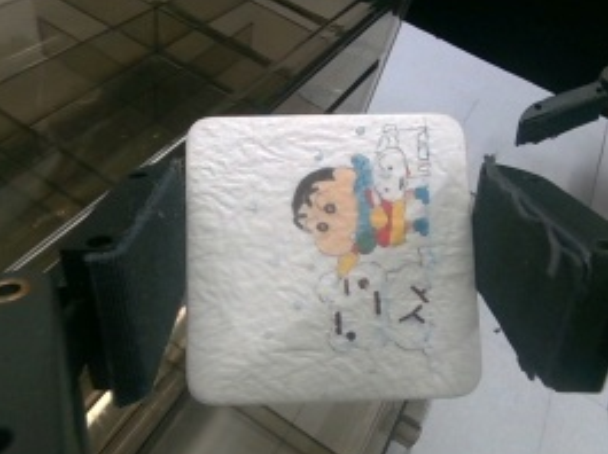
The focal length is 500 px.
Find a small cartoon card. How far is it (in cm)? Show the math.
Position in the image: (333, 296)
Edges: (327, 114), (334, 399)
Size in pixels = √((334 - 327)² + (399 - 114)²) = 285 px
Actual size ≈ 5.4 cm
Depth = focal length × actual size / size in pixels = 500 × 5.4 / 285 = 9.5 cm
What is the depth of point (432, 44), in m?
0.395
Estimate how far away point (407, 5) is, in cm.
20.9
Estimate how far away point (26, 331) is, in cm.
6.3
